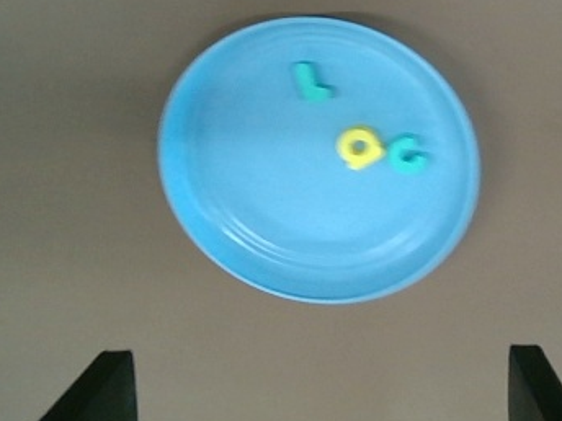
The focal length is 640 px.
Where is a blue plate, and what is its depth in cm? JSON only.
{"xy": [319, 212], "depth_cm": 42.4}
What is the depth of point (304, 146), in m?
0.41
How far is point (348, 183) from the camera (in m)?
0.41
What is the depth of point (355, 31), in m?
0.36
